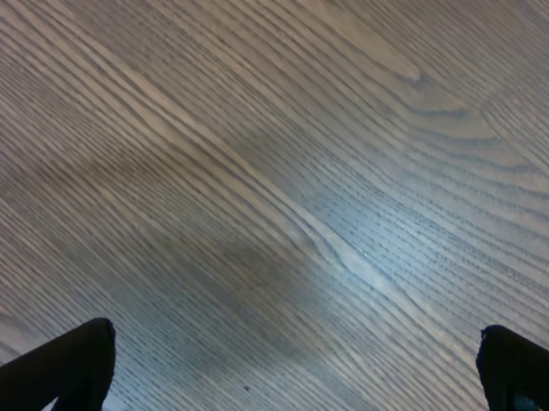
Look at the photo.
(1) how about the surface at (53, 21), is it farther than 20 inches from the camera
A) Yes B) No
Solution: B
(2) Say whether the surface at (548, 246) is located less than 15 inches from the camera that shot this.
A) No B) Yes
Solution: B
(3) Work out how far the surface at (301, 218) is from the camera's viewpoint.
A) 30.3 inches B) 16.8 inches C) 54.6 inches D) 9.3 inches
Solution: D
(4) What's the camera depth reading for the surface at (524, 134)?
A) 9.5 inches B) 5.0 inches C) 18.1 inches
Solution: A
